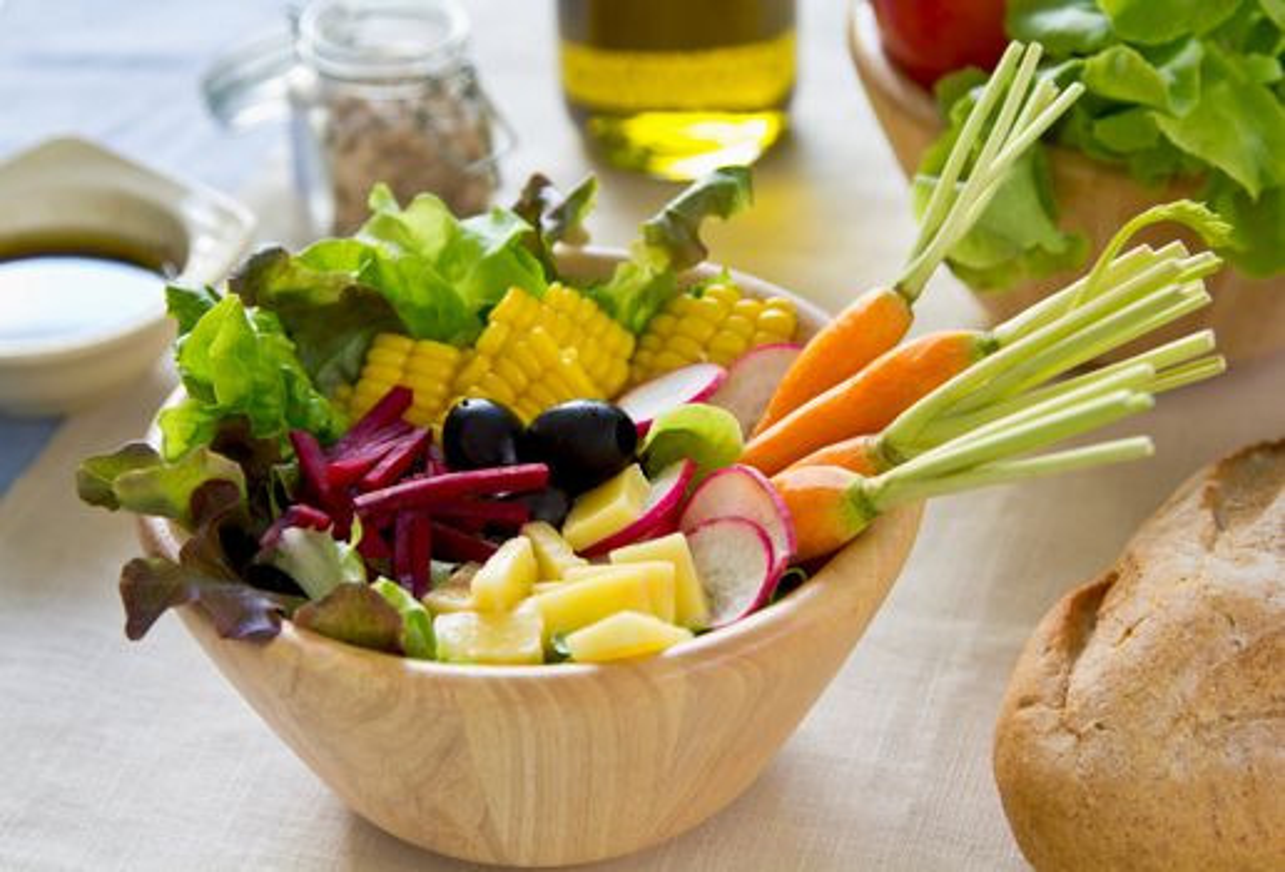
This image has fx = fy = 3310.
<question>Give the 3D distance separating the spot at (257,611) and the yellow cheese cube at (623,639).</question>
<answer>approx. 0.073 meters</answer>
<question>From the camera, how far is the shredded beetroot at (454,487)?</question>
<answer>approx. 0.688 meters</answer>
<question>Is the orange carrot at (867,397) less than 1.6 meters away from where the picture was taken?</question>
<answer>yep</answer>
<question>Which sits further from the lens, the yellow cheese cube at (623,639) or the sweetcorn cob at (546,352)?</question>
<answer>the sweetcorn cob</answer>
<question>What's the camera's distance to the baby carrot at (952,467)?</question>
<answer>approx. 0.660 meters</answer>
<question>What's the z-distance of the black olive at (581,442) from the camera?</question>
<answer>approx. 0.696 meters</answer>
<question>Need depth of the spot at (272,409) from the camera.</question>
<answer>approx. 0.713 meters</answer>
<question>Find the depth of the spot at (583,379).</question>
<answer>approx. 0.746 meters</answer>
